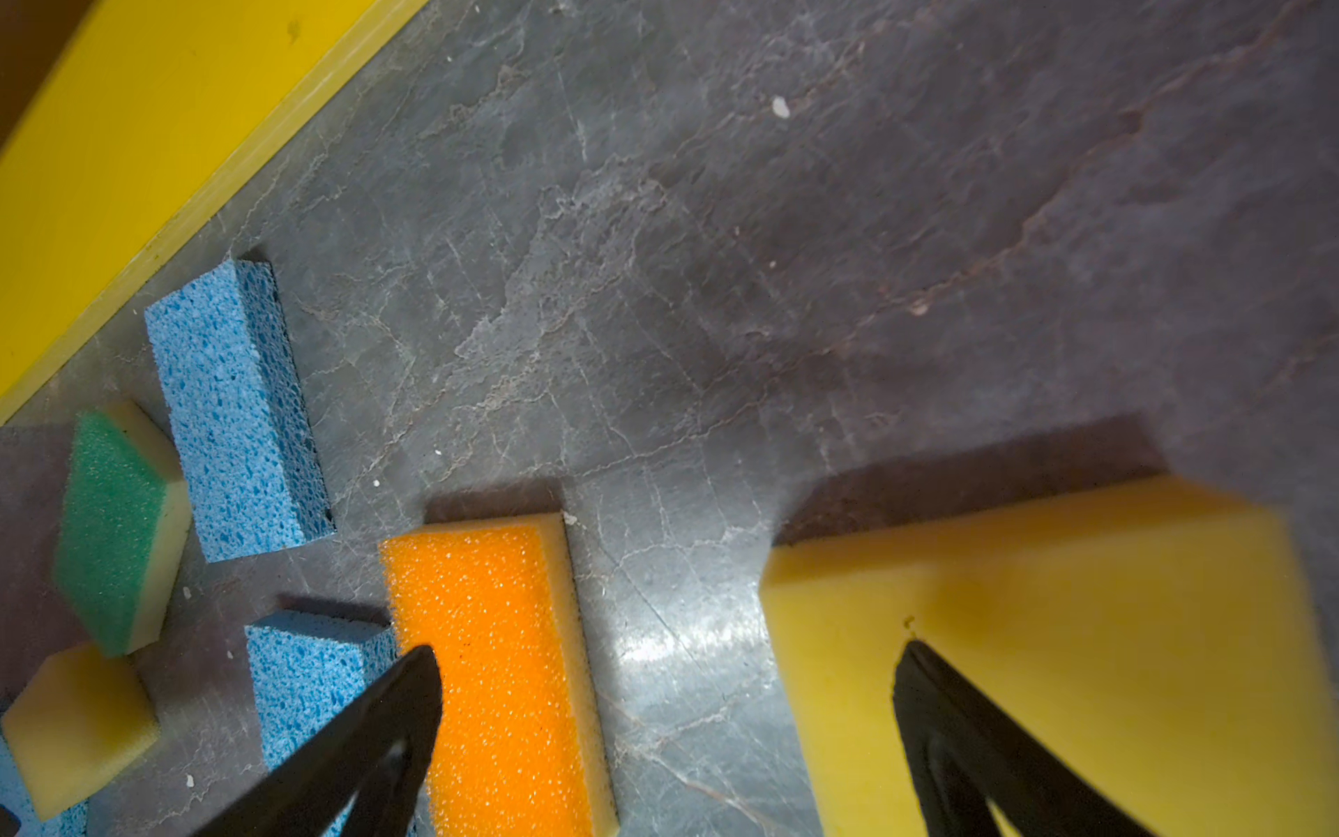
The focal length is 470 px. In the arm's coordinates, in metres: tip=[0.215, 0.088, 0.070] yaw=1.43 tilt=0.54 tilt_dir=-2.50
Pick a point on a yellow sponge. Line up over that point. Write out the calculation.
Yellow sponge: pixel (104, 734)
Where the gripper would land: (730, 558)
Offset right in the picture ≈ -0.358 m
Offset up in the picture ≈ -0.139 m
Picture right, in the arm's axes = (cos(yaw), sin(yaw)) = (cos(1.43), sin(1.43)) = (0.140, 0.990)
Picture up, in the arm's axes = (-sin(yaw), cos(yaw)) = (-0.990, 0.140)
Move = offset right · picture right + offset up · picture up = -0.358 · (0.140, 0.990) + (-0.139) · (-0.990, 0.140) = (0.087, -0.374) m
Target = tip + move = (0.215, 0.088) + (0.087, -0.374) = (0.302, -0.286) m
Length of the move = √(0.087² + (-0.374)²) = 0.384 m
Lined up before the move (within 0.02 m)? 0.384 ≥ 0.02, so no
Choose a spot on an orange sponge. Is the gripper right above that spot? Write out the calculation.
Orange sponge: pixel (476, 579)
Where the gripper would land: (730, 558)
Offset right in the picture ≈ -0.082 m
Offset up in the picture ≈ -0.010 m
Picture right, in the arm's axes = (cos(yaw), sin(yaw)) = (cos(1.43), sin(1.43)) = (0.140, 0.990)
Picture up, in the arm's axes = (-sin(yaw), cos(yaw)) = (-0.990, 0.140)
Move = offset right · picture right + offset up · picture up = -0.082 · (0.140, 0.990) + (-0.010) · (-0.990, 0.140) = (-0.002, -0.083) m
Target = tip + move = (0.215, 0.088) + (-0.002, -0.083) = (0.213, 0.005) m
Length of the move = √((-0.002)² + (-0.083)²) = 0.083 m
Lined up (within 0.02 m)? 0.083 ≥ 0.02, so no
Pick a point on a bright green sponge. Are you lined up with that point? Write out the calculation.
Bright green sponge: pixel (127, 503)
Where the gripper would land: (730, 558)
Offset right in the picture ≈ -0.301 m
Offset up in the picture ≈ -0.006 m (as if seen from straight overhead; perspective puts the point's pixel above the landing spot)
Picture right, in the arm's axes = (cos(yaw), sin(yaw)) = (cos(1.43), sin(1.43)) = (0.140, 0.990)
Picture up, in the arm's axes = (-sin(yaw), cos(yaw)) = (-0.990, 0.140)
Move = offset right · picture right + offset up · picture up = -0.301 · (0.140, 0.990) + (-0.006) · (-0.990, 0.140) = (-0.036, -0.299) m
Target = tip + move = (0.215, 0.088) + (-0.036, -0.299) = (0.179, -0.211) m
Length of the move = √((-0.036)² + (-0.299)²) = 0.301 m
Lined up (within 0.02 m)? 0.301 ≥ 0.02, so no
